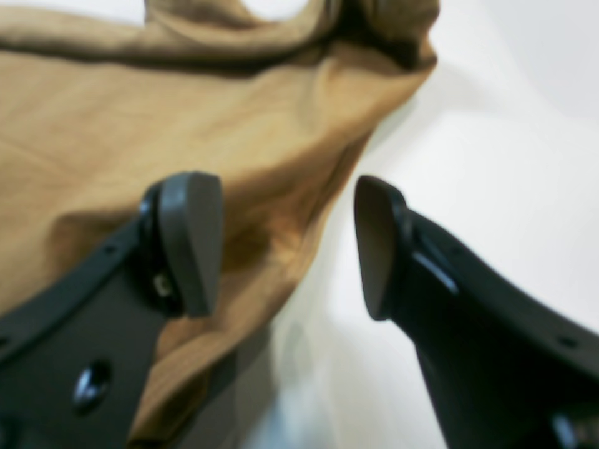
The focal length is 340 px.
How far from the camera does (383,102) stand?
17.6 cm

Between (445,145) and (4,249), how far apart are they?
215 millimetres

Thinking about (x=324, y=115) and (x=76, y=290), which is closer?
(x=76, y=290)

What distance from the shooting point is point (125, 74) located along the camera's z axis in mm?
183

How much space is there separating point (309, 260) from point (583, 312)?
0.122 meters

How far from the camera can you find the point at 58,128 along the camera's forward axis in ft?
0.545

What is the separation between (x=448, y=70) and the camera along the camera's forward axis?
0.691 feet

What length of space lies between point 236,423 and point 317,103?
0.469 feet

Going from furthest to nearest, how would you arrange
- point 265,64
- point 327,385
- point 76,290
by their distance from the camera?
point 265,64
point 327,385
point 76,290

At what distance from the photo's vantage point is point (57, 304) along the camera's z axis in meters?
0.061

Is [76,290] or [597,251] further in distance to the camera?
[597,251]

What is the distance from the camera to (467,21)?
9.08 inches

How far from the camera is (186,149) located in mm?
162

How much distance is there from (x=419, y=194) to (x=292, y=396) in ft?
0.365

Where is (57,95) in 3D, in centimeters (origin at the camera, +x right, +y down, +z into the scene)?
(-12.8, -6.8, 17.5)

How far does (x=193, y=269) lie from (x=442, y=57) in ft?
0.685

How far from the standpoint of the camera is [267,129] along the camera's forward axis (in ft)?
0.541

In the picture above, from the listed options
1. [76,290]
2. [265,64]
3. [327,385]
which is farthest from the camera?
[265,64]

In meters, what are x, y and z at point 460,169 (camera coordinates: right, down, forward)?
(0.083, -0.029, 0.181)

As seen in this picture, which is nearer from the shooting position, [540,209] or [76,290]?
[76,290]

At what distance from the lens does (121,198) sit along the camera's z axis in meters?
0.148

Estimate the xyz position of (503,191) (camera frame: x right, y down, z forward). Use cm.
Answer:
(10.3, -1.7, 17.7)

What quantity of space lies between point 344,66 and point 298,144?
0.062 m
